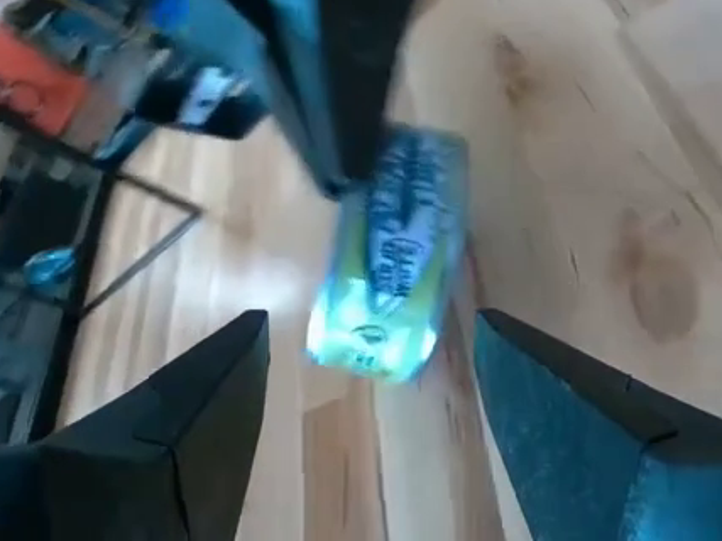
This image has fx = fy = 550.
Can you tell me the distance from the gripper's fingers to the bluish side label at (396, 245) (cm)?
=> 3.4 cm
